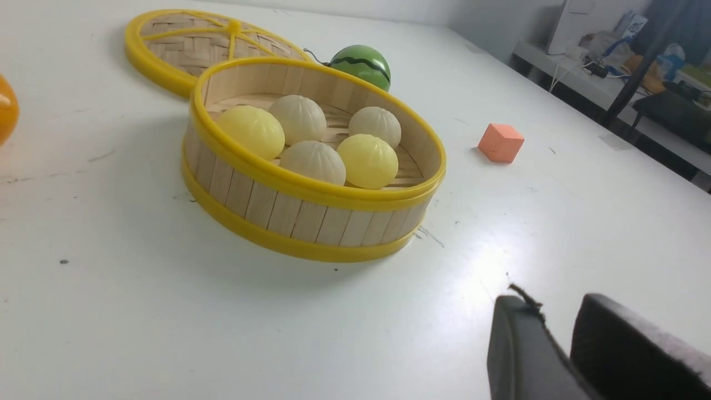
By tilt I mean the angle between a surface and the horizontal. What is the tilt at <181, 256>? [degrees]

0

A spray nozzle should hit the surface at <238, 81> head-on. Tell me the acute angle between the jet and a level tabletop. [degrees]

7

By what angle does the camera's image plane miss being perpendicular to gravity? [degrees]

57

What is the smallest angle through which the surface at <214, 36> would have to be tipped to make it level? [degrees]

17

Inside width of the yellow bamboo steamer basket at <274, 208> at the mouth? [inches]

8.4

